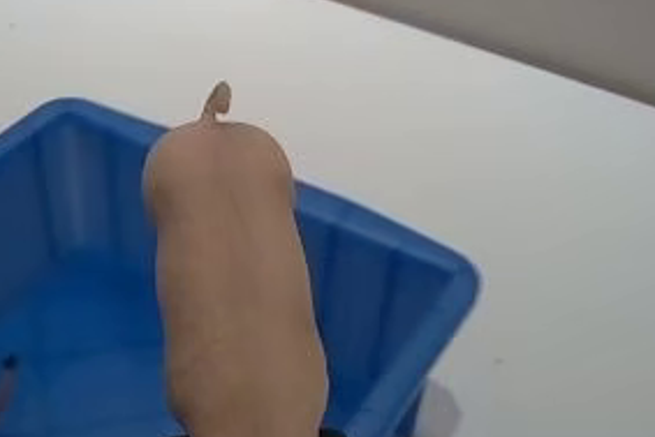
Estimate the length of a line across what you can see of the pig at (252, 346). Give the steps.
Actual span ≈ 2.9 cm
Edges: (164, 367), (318, 332)
Span in the image = √((318 − 164)² + (367 − 332)²) = 158 px
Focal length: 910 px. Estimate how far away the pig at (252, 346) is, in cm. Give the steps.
Distance from the camera = focal length × actual span ÷ span in the image = 910 × 2.9 ÷ 158 = 16.7 cm
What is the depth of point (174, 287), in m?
0.167
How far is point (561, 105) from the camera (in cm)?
49.0
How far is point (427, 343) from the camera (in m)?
0.264
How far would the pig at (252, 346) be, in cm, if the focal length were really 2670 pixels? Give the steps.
Distance from the camera = focal length × actual span ÷ span in the image = 2670 × 2.9 ÷ 158 = 49.0 cm
